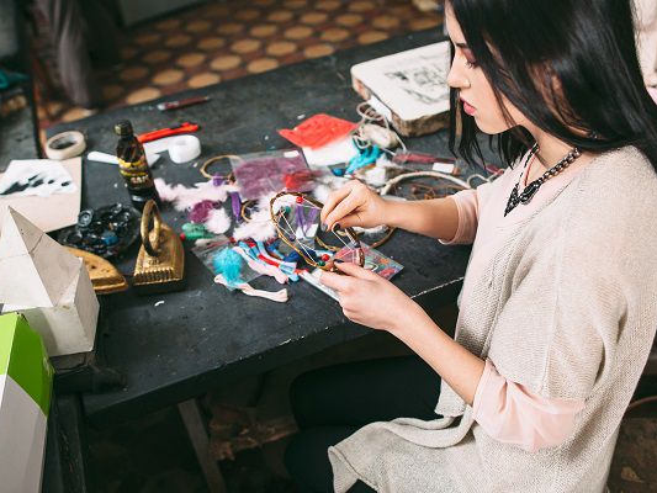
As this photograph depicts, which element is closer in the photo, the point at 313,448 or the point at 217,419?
the point at 313,448

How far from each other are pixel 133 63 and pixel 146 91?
0.47m

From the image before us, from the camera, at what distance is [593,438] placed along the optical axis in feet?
3.46

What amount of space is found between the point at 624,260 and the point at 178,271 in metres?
0.92

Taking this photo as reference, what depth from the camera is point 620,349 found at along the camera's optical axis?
3.10 feet

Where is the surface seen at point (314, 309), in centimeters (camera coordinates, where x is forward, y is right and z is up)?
(129, -3, -14)

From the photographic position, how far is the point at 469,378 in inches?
40.6

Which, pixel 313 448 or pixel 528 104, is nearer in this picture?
pixel 528 104

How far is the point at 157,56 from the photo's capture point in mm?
4342

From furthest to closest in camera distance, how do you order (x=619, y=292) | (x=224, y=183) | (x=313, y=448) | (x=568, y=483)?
(x=224, y=183)
(x=313, y=448)
(x=568, y=483)
(x=619, y=292)

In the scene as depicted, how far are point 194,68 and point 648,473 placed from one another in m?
3.65

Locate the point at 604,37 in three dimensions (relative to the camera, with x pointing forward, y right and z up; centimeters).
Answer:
(86, 40, 30)

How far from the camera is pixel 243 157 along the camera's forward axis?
1750mm

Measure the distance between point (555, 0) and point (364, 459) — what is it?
0.94 metres

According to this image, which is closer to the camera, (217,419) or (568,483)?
(568,483)

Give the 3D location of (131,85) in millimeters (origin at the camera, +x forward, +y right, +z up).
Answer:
(4032, -1368, 1116)

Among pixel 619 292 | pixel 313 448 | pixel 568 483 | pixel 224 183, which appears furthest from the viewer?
pixel 224 183

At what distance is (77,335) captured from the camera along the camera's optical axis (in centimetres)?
117

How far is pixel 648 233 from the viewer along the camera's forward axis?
0.91 metres

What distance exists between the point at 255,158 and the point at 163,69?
282 centimetres

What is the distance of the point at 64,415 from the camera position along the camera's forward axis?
1.13 m

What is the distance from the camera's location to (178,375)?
1182 mm

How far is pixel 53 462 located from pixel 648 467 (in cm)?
151
